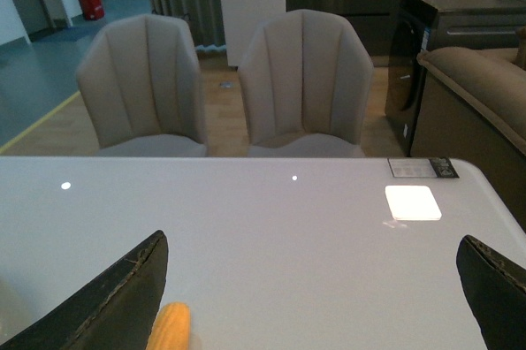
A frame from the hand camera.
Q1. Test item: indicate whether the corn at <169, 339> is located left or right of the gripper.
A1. Left

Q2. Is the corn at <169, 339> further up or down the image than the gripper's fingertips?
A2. Down

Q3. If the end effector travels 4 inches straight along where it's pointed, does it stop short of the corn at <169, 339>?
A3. Yes

